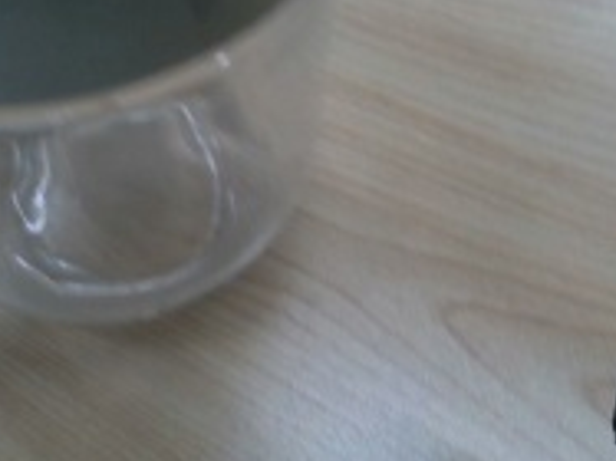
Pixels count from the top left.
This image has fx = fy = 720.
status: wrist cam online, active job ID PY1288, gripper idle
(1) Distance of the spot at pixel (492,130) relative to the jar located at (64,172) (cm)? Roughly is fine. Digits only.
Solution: 10
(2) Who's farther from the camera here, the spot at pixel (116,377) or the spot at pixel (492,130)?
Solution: spot at pixel (492,130)
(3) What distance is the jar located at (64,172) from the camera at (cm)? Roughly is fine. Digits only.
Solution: 15
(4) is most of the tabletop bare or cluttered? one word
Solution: Bare
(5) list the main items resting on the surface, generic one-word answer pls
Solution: Container
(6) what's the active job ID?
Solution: The active job ID is PY1288.
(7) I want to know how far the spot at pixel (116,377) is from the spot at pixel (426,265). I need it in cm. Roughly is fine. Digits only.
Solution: 6
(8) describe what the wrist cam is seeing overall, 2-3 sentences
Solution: A clear, see-through container with a dark grey area inside a beige rim sits at the upper left, partly cut off by the frame. It rests on a light wood-grain surface that is otherwise mostly empty. The image is quite blurry, and a small dark bit shows at the right edge.
